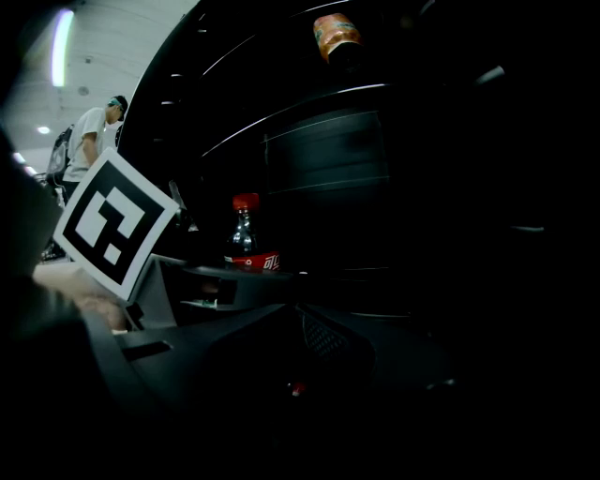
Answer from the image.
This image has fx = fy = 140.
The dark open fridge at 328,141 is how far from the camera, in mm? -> About 266 millimetres.
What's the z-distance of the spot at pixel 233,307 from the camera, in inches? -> About 3.6 inches.
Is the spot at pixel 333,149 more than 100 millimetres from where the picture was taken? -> Yes.
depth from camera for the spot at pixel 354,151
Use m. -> About 0.250 metres.
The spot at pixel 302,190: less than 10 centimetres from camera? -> No.
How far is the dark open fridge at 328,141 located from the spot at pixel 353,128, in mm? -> About 59 millimetres.
